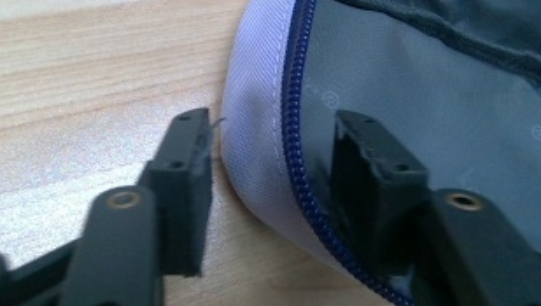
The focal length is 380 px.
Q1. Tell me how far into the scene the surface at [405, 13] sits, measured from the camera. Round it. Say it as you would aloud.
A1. fifteen centimetres

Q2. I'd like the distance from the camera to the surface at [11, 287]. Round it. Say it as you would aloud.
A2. six centimetres

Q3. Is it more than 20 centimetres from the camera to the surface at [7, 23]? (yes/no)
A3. no

